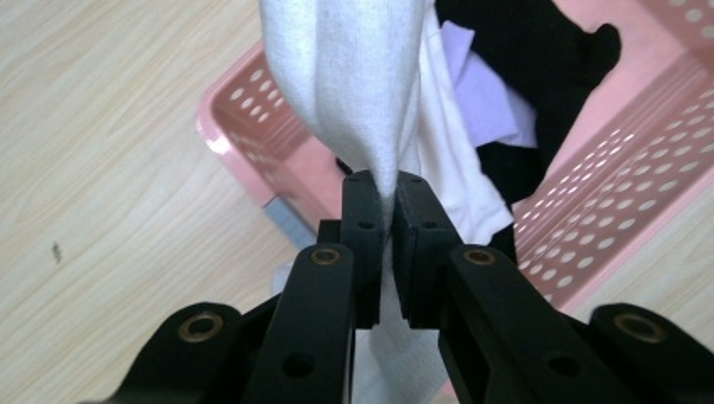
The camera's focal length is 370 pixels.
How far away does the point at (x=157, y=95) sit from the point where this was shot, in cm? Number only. 27.8
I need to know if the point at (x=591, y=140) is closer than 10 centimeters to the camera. No
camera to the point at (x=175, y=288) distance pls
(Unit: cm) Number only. 27.5
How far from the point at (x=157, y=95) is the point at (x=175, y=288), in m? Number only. 0.149
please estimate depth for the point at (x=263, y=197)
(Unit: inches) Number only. 7.5
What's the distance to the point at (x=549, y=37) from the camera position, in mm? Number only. 251
